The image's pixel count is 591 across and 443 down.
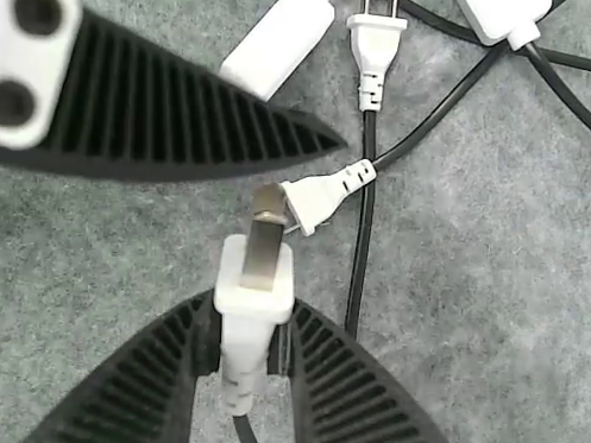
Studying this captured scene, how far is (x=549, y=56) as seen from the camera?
247 millimetres

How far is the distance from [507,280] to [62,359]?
194mm

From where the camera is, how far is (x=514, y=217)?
24.8cm

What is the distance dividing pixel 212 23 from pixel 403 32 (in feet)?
0.275

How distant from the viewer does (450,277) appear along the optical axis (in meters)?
0.241

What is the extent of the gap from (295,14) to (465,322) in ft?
0.494

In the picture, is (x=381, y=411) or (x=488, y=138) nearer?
(x=381, y=411)

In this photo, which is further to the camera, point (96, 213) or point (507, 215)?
point (507, 215)

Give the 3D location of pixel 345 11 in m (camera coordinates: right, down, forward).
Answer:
(0.021, -0.091, 0.233)

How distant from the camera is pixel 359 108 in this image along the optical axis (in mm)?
232

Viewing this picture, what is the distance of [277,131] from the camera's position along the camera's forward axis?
0.095m

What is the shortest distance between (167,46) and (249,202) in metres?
0.072

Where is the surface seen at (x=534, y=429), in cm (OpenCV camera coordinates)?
(11.0, 9.6, 25.0)

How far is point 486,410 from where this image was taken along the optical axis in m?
0.245

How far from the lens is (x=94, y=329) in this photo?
0.695 ft

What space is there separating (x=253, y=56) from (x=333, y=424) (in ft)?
0.475

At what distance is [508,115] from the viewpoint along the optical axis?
24.8 cm

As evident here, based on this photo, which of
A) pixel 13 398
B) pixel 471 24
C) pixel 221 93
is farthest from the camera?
pixel 471 24

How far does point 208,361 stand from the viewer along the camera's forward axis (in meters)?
0.113

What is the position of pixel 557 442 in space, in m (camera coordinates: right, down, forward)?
(0.122, 0.103, 0.253)

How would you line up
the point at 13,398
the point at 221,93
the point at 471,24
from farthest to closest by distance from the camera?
1. the point at 471,24
2. the point at 13,398
3. the point at 221,93

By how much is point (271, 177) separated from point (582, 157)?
149 millimetres
